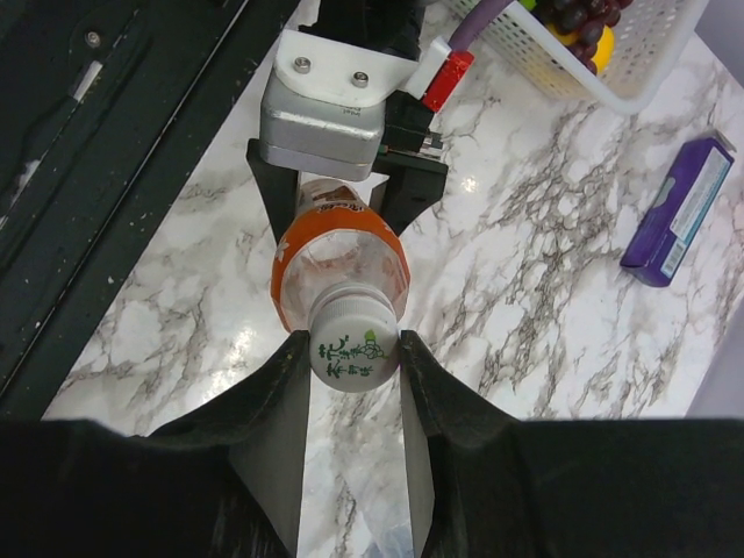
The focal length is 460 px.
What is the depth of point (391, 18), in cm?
22.4
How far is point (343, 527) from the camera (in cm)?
48.3
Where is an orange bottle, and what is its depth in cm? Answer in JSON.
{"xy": [342, 287], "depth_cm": 14.6}
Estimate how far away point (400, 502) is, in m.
0.502
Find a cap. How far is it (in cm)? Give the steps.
Pixel: (352, 316)
Opposite edges: (354, 285), (354, 392)
Apparent size = 392 − 285 = 107 px
Physical size ≈ 3.3 cm
Distance = focal length × physical size ÷ apparent size = 460 × 3.3 ÷ 107 = 14.2 cm
